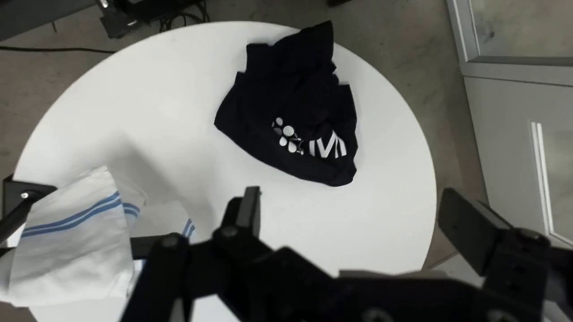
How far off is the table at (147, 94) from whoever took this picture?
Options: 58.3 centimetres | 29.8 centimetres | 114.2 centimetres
58.3 centimetres
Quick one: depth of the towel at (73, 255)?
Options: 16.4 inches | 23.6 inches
16.4 inches
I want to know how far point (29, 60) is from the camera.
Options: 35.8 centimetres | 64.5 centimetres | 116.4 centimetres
116.4 centimetres
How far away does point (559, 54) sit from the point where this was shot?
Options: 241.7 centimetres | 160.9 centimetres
160.9 centimetres
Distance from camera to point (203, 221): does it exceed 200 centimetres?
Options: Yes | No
No
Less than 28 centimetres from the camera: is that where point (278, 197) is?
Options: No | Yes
No
